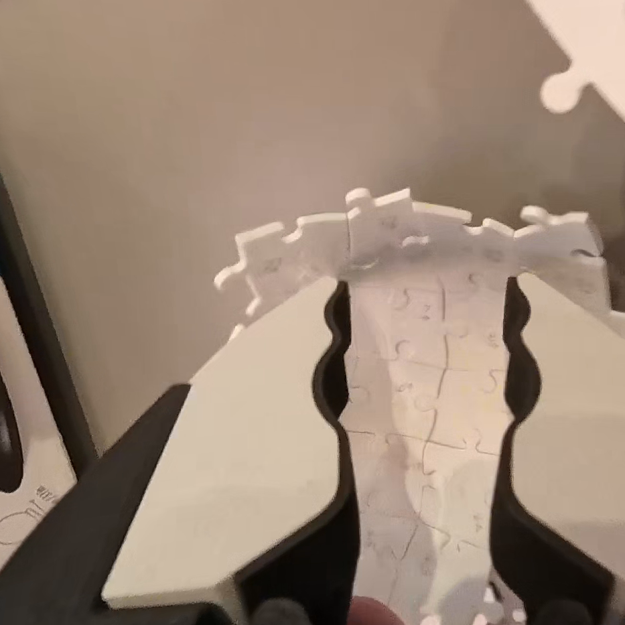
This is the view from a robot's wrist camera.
true distance the point at x=490, y=79 to the point at x=29, y=593: 0.14 meters.
true distance the point at x=186, y=0 to the point at x=182, y=586: 0.15 meters.
true distance the point at x=513, y=72 to the point at x=38, y=255: 0.17 meters.
the point at x=577, y=557 camera range: 0.06 meters.
the point at x=38, y=255 minus the point at x=29, y=593 depth: 0.15 meters.
the point at x=513, y=72/the point at x=186, y=0 farther from lens: The point at x=186, y=0.
nearer to lens (the point at x=490, y=79 / the point at x=182, y=586): The point at x=182, y=586.
